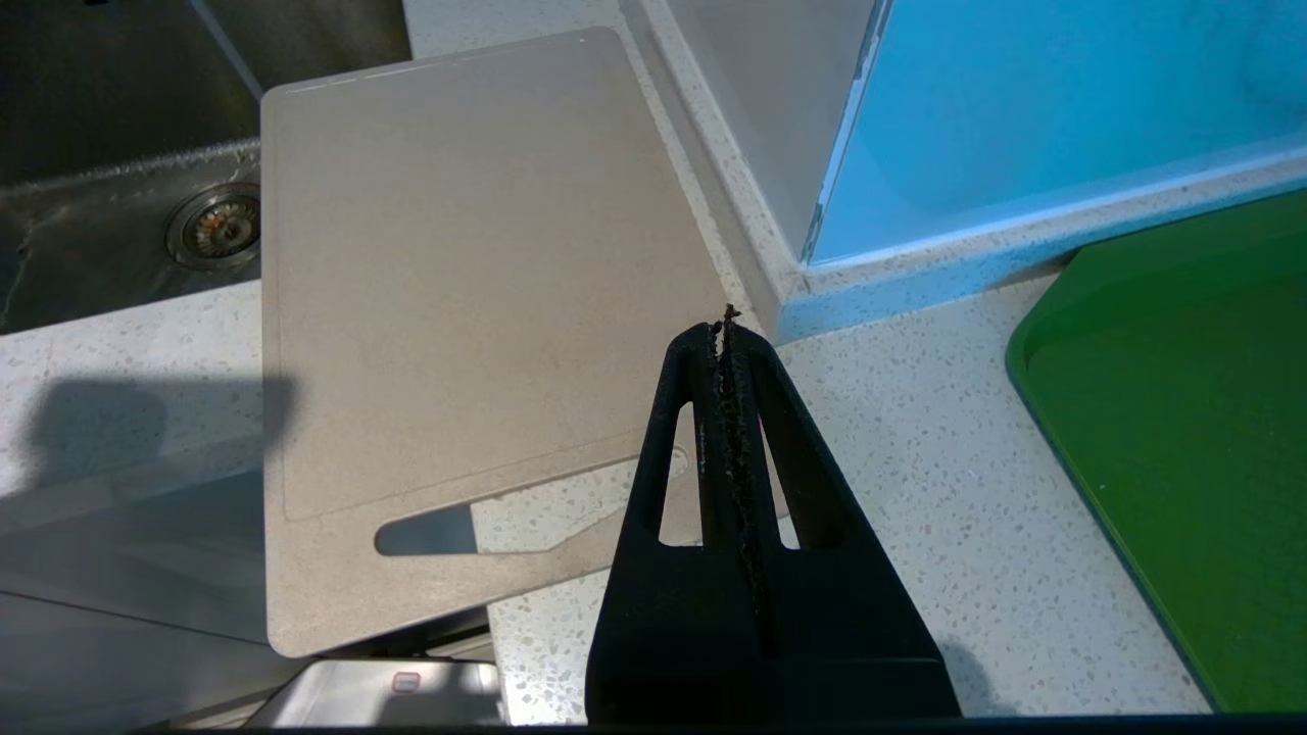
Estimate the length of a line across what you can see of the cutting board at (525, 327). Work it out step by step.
Real size: about 24.7 cm
Edges: (265, 375), (722, 291)
Size in the image = sqrt((722 - 265)^2 + (375 - 291)^2) = 465 px
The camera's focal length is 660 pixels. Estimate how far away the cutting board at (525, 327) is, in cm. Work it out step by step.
Distance from the camera = focal length * real size / size in the image = 660 * 24.7 / 465 = 35.1 cm
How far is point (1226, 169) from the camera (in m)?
0.36
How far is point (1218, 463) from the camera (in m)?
0.32
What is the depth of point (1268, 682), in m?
0.27
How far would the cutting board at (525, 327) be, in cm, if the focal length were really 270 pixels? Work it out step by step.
Distance from the camera = focal length * real size / size in the image = 270 * 24.7 / 465 = 14.3 cm
